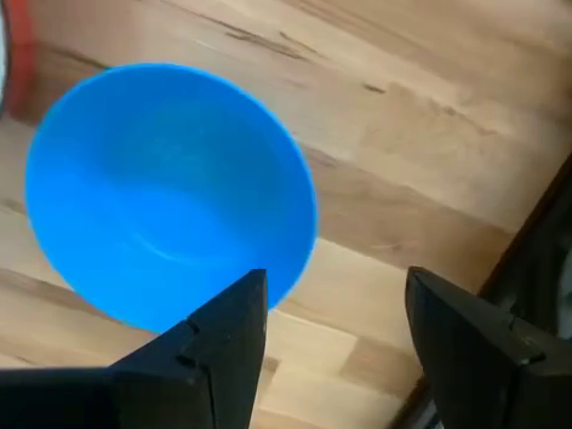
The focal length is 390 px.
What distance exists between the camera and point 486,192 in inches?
7.94

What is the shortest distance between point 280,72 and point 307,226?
0.076 metres

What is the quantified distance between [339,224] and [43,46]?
6.63 inches

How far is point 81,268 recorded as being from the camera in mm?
181

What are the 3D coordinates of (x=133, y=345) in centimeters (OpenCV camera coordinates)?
(-9.7, 8.4, 25.2)

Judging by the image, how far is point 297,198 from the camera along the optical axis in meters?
0.176

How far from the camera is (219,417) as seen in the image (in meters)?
0.064

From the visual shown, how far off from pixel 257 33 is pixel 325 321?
16.4 centimetres

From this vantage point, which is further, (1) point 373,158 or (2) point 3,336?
(2) point 3,336

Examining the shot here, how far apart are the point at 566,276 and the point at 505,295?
0.103ft

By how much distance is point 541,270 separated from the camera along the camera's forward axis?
191 millimetres

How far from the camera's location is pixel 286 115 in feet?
0.636

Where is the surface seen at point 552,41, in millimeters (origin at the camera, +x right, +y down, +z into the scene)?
(122, -79, 174)

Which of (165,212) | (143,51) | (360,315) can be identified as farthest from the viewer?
(360,315)

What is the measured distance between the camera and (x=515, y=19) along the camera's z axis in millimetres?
172

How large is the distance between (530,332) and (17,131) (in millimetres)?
234

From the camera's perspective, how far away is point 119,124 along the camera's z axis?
181mm

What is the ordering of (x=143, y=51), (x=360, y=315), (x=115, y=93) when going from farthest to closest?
(x=360, y=315) > (x=143, y=51) > (x=115, y=93)

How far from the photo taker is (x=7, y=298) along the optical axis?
242 mm

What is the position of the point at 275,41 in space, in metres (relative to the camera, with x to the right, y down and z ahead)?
(-0.005, -0.080, 0.182)

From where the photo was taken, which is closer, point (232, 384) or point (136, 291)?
point (232, 384)

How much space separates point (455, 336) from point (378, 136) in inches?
5.34

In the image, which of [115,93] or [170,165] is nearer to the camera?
[115,93]
